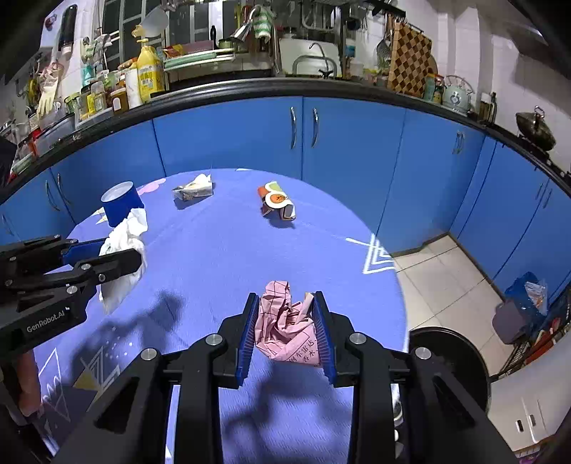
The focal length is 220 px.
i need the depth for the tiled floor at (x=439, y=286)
About 90.3 cm.
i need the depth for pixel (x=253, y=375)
About 15.5 cm.
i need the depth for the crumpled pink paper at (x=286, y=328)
About 10.3 cm.
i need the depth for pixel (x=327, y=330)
About 8.5 cm.
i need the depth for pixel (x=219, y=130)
About 45.8 cm.
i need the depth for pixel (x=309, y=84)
About 44.6 cm.
